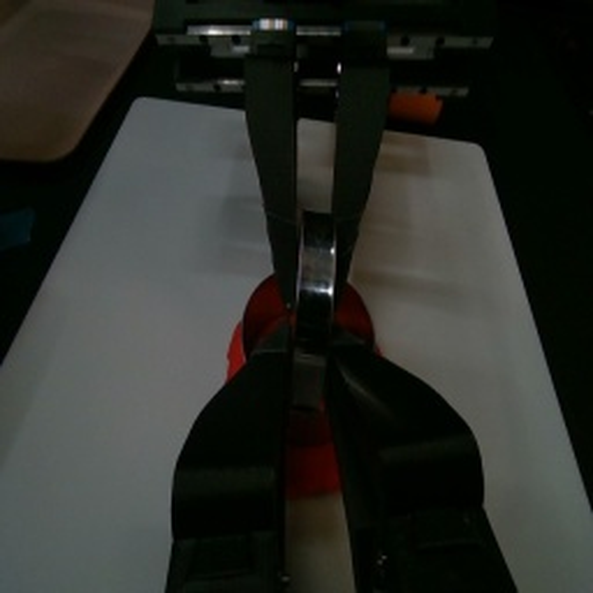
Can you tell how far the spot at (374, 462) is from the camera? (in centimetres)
7.6 centimetres
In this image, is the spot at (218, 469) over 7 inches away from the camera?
No
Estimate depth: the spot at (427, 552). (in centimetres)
6.6 centimetres
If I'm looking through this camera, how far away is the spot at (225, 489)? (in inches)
2.8 inches
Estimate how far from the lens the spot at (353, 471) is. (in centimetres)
11.2 centimetres
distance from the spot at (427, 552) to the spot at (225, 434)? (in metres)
0.045 metres
